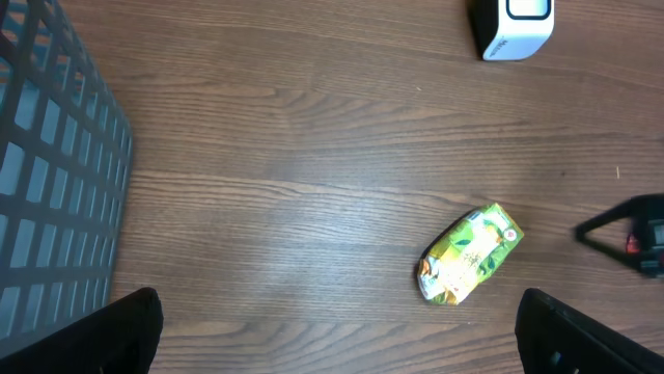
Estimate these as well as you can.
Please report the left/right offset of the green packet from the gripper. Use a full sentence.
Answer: The sideways correction needed to align the end effector with the green packet is 0.151 meters right.
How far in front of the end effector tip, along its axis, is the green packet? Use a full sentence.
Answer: Measured along the approach axis, the fingertips are short of the green packet by 0.243 meters.
